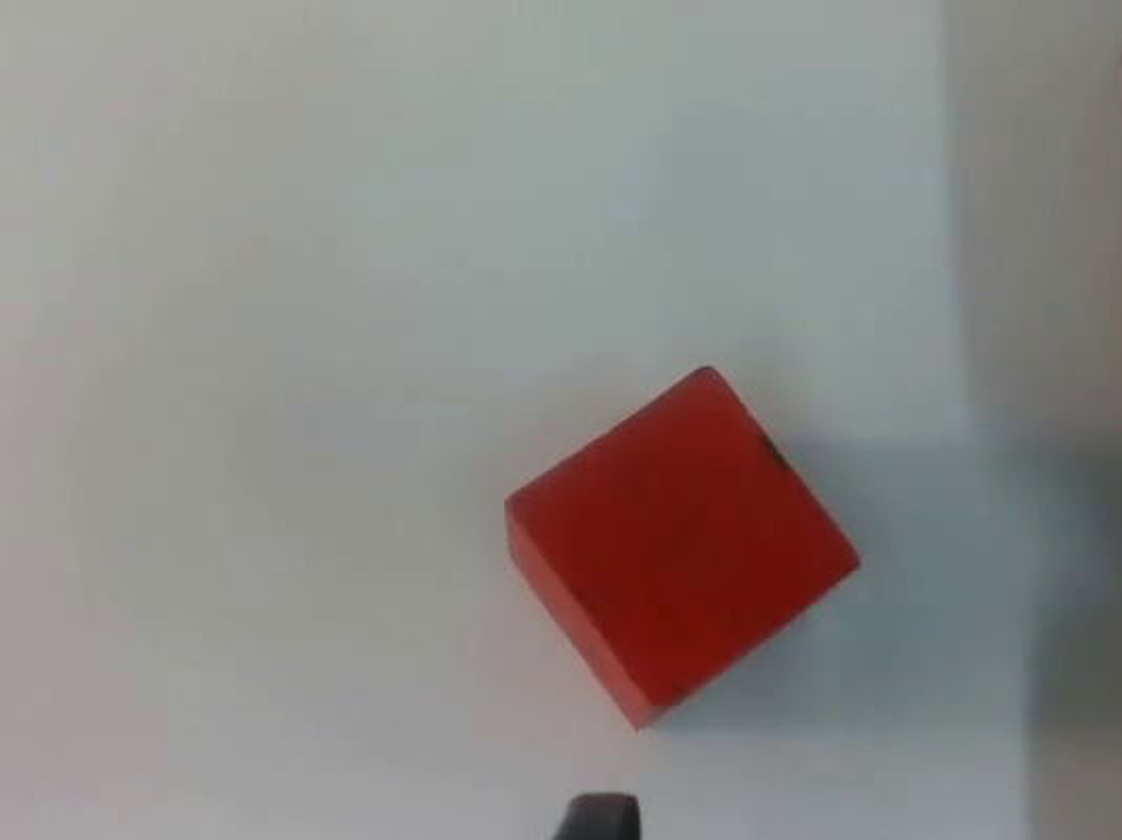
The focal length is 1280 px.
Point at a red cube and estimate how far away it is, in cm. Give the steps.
Pixel: (675, 540)
Endpoints: (599, 438), (750, 647)
Apparent span = sqrt((750 - 599)**2 + (647 - 438)**2) = 258 px
Physical span ~ 4.8 cm
Depth = focal length * physical span / apparent span = 1280 * 4.8 / 258 = 23.8 cm
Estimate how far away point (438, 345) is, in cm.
29.3
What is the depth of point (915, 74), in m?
0.325
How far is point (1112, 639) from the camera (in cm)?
29.5
